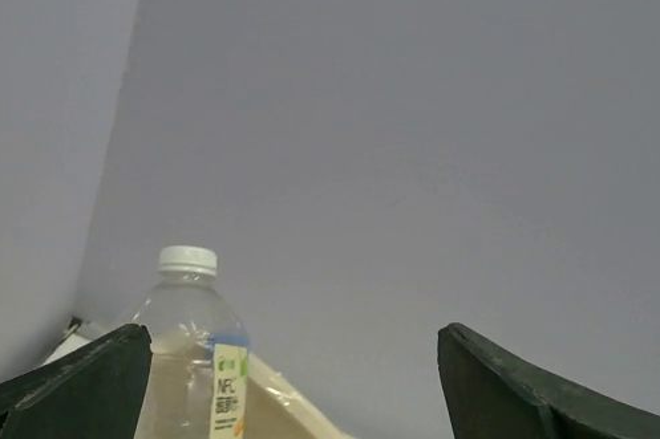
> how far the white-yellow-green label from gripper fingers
Distance is 22.2 centimetres.
